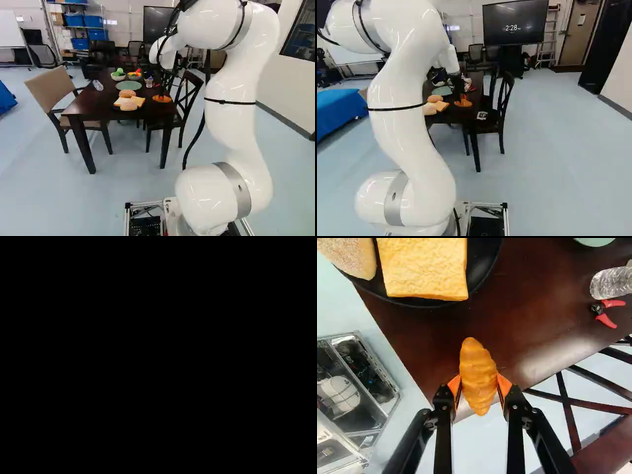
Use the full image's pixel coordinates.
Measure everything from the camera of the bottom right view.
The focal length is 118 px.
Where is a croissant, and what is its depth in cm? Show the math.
Pixel: (478, 373)
Edge pixels: (461, 376), (496, 376)
Apparent size = 496 - 461 = 35 px
Physical size ~ 5.4 cm
Distance = focal length * physical size / apparent size = 118 * 5.4 / 35 = 18.2 cm
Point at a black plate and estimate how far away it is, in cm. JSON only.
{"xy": [487, 262], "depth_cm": 18.4}
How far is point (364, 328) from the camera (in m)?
0.751
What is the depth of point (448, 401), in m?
0.128
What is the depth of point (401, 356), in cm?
20.5
